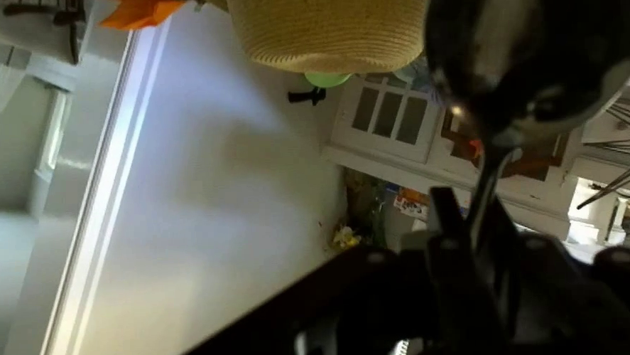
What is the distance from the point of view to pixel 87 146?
166.6 centimetres

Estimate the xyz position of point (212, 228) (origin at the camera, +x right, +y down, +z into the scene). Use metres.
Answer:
(-0.375, 0.189, 1.985)

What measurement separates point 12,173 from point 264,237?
9.001ft

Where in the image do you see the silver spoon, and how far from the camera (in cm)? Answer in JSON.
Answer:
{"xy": [539, 22], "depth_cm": 12.2}

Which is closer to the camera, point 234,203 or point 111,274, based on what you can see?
point 111,274

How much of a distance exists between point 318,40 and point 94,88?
146.2 centimetres

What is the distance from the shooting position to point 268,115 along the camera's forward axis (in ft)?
6.640

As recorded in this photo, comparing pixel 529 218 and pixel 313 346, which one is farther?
pixel 529 218

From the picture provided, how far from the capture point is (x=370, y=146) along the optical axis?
7.141ft

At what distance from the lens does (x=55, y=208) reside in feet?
5.737

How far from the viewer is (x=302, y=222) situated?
91.68 inches

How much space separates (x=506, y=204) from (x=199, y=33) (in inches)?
46.13

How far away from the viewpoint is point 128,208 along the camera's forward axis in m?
1.726

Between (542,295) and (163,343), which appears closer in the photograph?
(542,295)

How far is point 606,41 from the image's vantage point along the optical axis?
4.73 inches

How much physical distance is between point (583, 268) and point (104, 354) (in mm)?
1939

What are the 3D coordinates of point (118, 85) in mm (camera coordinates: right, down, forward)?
(-576, -272, 1596)

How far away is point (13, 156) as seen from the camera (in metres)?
4.041
